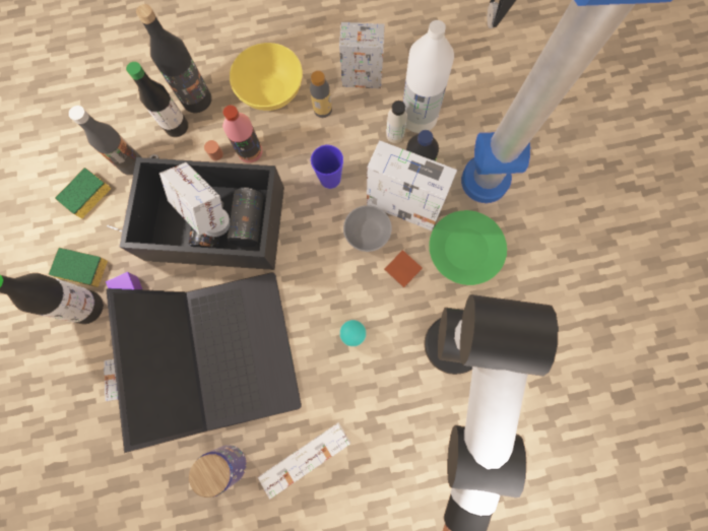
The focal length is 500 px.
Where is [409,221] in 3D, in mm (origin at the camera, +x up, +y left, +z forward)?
(100, -128, 1135)

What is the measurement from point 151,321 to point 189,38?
0.745 meters

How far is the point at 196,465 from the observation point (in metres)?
0.901

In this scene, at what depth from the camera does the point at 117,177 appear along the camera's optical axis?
46.49 inches

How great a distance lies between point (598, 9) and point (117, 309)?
0.903 meters

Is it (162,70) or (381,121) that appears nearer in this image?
(162,70)

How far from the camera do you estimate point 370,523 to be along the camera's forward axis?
3.263 ft

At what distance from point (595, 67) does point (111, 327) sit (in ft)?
4.094

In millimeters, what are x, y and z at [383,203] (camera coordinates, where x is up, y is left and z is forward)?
(137, -65, 1095)

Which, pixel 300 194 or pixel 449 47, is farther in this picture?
pixel 300 194

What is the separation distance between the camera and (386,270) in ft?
3.623

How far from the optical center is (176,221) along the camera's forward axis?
1.148 metres

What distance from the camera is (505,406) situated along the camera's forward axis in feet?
2.221

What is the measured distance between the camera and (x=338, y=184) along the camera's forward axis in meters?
1.161

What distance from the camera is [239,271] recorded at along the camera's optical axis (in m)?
1.120

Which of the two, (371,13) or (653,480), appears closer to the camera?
(653,480)

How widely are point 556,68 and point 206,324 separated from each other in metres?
0.825
